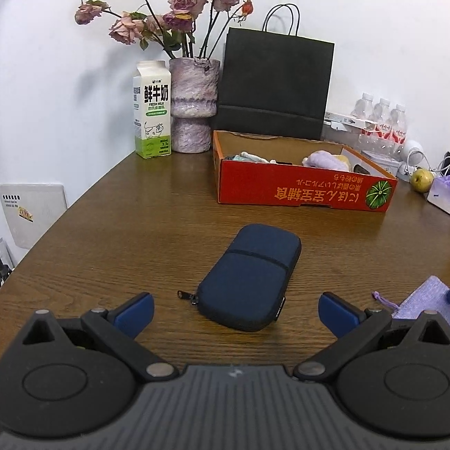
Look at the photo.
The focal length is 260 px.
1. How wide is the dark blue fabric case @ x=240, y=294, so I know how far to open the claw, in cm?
approximately 6.9 cm
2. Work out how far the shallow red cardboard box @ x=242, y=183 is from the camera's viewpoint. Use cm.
approximately 37.7 cm
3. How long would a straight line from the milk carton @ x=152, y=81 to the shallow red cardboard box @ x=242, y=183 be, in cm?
approximately 33.7 cm
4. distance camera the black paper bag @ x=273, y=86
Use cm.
approximately 52.8 cm
